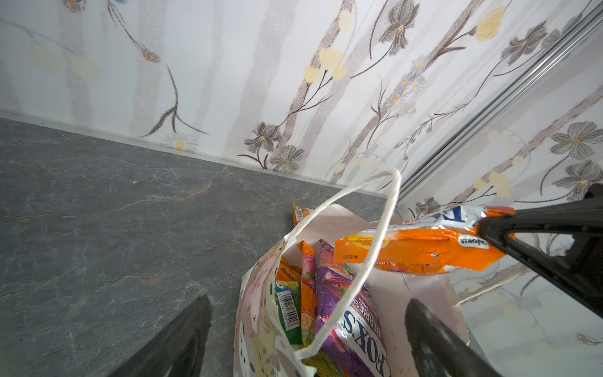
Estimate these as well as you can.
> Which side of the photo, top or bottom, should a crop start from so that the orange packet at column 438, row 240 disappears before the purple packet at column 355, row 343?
Top
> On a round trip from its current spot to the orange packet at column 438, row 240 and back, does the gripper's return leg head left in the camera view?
Yes
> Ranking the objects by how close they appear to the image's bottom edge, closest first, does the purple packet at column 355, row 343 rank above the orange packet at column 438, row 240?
Yes
